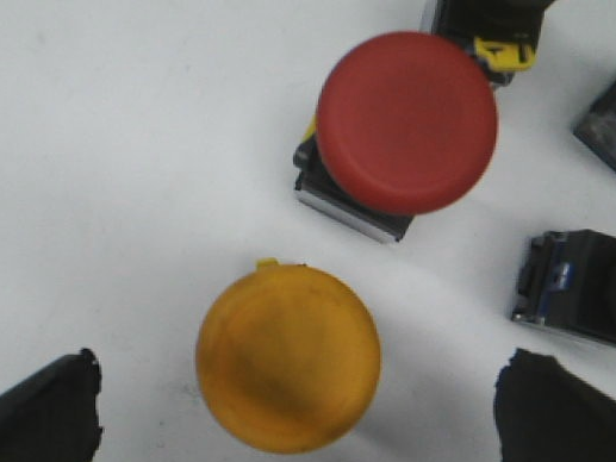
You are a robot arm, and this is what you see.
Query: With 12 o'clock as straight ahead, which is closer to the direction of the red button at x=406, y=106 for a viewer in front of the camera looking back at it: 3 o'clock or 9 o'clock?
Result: 9 o'clock
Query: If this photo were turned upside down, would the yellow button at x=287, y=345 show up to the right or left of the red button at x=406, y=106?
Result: Right
